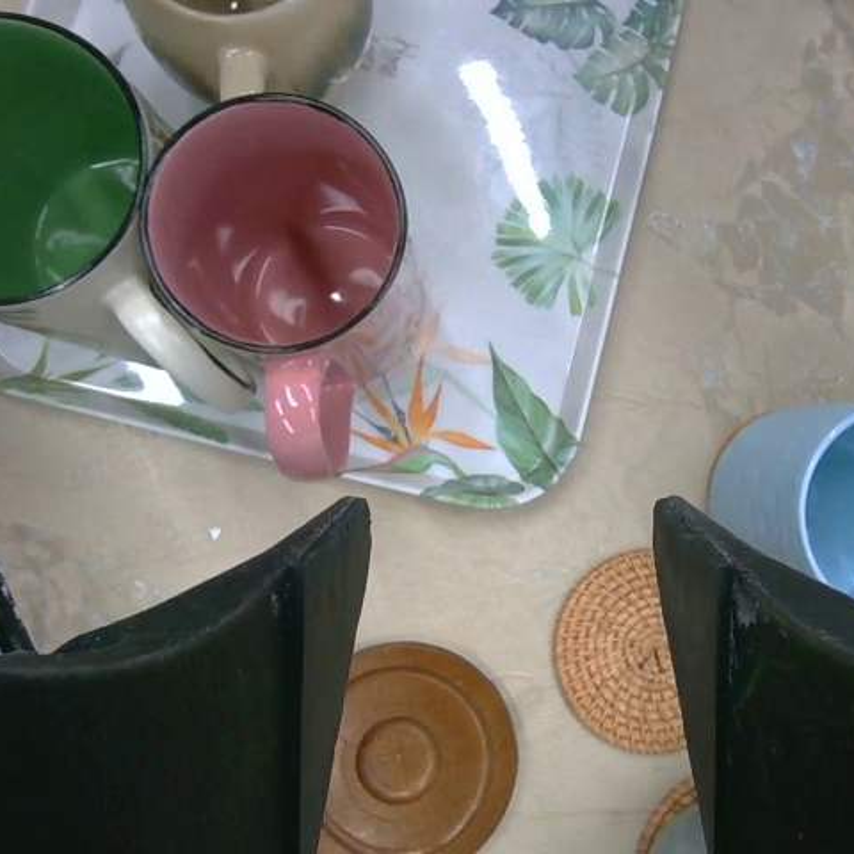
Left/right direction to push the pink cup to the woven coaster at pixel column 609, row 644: right.
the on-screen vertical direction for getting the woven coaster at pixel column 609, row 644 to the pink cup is up
